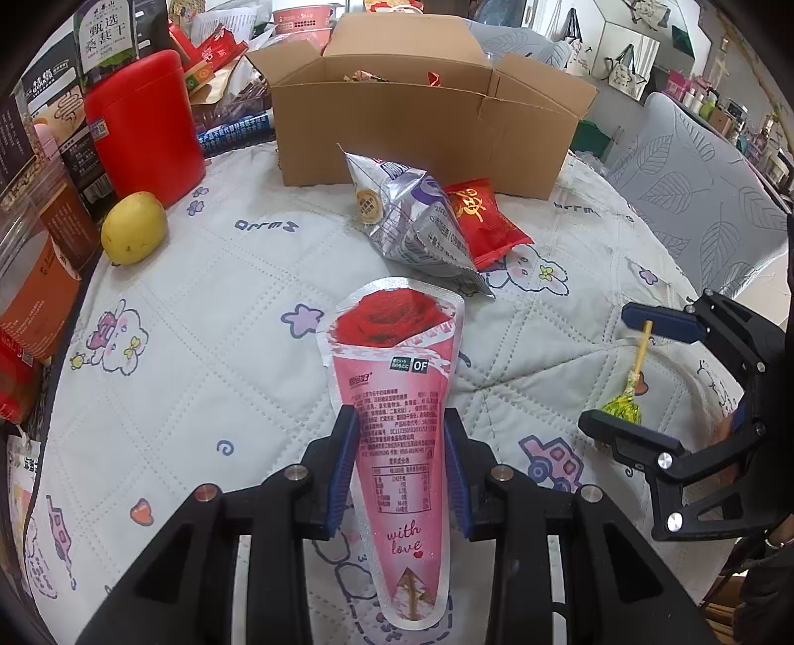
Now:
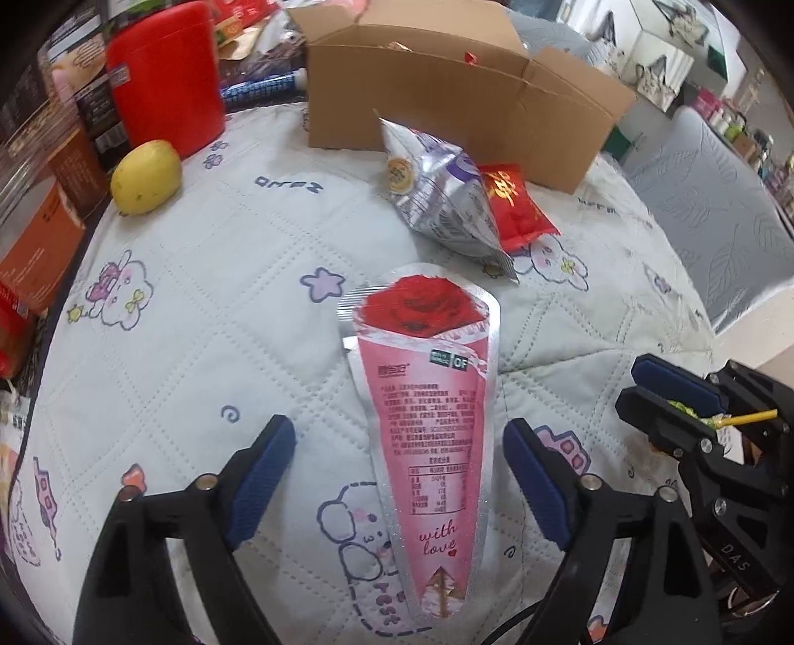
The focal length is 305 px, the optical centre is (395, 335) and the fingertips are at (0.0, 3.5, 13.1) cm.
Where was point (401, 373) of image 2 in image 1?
[365, 382]
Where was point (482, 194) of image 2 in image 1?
[445, 214]
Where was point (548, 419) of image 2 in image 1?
[534, 429]
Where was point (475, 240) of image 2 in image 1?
[443, 261]
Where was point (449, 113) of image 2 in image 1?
[415, 136]
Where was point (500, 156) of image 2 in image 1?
[468, 173]
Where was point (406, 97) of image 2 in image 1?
[372, 127]
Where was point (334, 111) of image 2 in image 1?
[303, 149]
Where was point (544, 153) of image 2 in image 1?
[512, 163]
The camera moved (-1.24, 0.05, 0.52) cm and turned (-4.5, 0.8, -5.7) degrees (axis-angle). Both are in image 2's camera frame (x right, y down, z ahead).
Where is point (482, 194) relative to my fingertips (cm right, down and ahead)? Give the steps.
Same point in image 1: (445, 214)
Lens distortion: too large to triangulate
Estimated depth ≈ 12.9 cm
Right of the camera ≈ 4.1 cm
Down from the camera ≈ -6.7 cm
Offset = (right, down, depth) - fingertips = (4.1, -6.7, 12.9) - (0.0, 3.5, 13.1) = (4.1, -10.2, -0.2) cm
Between the fingers? no
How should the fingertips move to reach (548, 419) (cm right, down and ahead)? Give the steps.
Same point in image 1: (534, 429)
Lens distortion: too large to triangulate
Estimated depth ≈ 12.8 cm
Right of the camera ≈ 7.2 cm
Down from the camera ≈ 4.0 cm
Offset = (right, down, depth) - fingertips = (7.2, 4.0, 12.8) - (0.0, 3.5, 13.1) = (7.2, 0.5, -0.3) cm
Between the fingers? no
